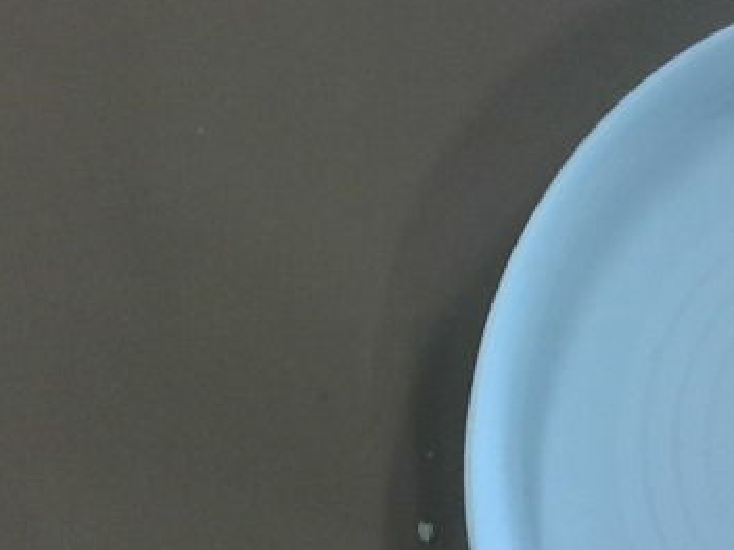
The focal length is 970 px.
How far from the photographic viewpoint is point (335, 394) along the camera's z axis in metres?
0.194

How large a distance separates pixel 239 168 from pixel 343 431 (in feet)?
0.182

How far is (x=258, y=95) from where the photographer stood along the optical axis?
0.192 metres

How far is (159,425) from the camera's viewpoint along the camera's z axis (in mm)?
191

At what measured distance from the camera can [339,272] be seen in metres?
0.194

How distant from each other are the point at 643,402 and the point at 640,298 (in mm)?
21

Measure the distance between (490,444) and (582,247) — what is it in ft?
0.137

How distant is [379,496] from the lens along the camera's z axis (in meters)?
0.195

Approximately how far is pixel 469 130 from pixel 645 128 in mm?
35

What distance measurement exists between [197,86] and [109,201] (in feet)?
0.090

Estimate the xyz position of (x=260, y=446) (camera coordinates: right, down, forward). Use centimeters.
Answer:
(-2.1, 3.3, 19.3)

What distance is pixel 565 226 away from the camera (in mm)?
184

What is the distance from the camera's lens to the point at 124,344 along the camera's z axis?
0.625 ft

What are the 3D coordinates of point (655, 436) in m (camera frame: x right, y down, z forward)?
(0.058, 0.033, 0.192)

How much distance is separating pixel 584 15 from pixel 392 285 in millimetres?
69

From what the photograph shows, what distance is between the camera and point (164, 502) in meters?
0.191

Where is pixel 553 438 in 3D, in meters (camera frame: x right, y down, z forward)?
(0.036, 0.032, 0.188)

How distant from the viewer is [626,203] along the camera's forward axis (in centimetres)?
18.8
